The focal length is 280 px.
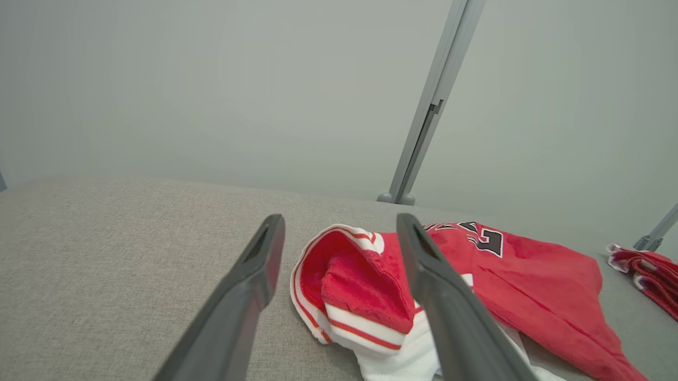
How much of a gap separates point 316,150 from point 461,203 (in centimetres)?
46.0

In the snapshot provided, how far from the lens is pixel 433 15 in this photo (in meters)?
0.574

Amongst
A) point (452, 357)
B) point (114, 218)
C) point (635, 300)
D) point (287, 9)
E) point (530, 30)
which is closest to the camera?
point (452, 357)

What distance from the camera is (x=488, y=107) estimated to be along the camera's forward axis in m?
0.687

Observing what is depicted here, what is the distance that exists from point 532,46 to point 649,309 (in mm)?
566

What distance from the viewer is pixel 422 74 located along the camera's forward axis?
0.631 metres

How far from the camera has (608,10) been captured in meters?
0.594

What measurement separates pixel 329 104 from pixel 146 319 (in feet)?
1.767

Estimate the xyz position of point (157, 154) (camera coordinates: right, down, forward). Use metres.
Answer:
(-0.420, -0.083, 0.661)

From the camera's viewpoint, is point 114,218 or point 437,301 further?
point 114,218

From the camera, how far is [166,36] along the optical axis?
55.0 cm

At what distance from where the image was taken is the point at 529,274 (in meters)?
0.264

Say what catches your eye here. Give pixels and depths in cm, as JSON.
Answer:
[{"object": "garment", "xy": [496, 280], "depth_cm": 25.0}]

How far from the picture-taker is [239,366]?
63 millimetres

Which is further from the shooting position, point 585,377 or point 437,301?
point 585,377

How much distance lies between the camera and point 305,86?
0.620 metres

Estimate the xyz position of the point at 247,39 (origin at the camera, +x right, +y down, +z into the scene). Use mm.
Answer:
(-179, -297, 567)

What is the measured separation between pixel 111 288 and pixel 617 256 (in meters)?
0.650
